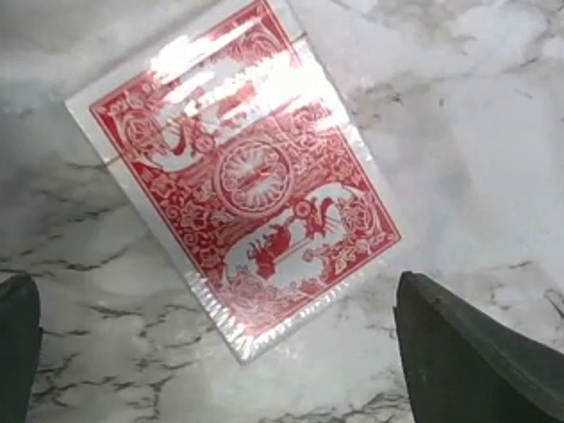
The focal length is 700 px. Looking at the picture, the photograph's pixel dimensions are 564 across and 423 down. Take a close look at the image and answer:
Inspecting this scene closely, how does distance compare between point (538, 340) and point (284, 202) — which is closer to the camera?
point (284, 202)

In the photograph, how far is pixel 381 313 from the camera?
23.3 centimetres

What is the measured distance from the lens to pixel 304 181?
19.7cm

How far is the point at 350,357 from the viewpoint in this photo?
0.232m

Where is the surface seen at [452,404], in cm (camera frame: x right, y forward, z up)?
(2.6, 11.0, -3.0)

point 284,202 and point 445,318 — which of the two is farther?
point 284,202

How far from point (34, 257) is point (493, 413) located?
0.479 ft

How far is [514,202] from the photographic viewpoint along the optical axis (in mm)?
238

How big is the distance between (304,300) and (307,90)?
0.060m

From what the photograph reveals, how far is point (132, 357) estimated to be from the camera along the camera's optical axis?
21.2 centimetres

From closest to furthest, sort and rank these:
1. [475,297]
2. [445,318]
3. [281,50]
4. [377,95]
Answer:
[445,318] < [281,50] < [377,95] < [475,297]

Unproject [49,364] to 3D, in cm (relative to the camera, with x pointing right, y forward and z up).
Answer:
(-7.0, 20.5, -4.6)

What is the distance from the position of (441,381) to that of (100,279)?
0.120m

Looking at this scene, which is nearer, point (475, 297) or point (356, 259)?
point (356, 259)

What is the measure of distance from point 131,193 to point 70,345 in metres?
0.055

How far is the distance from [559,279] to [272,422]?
0.111 m

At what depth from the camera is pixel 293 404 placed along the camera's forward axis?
23.0 cm

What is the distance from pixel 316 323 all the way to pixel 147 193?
0.245 feet

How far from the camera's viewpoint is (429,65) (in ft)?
0.725

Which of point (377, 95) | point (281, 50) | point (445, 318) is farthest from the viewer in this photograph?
point (377, 95)

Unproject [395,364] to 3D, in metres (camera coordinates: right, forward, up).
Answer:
(0.038, 0.237, -0.051)

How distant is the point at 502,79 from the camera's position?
229mm

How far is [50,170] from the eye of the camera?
19.5 centimetres
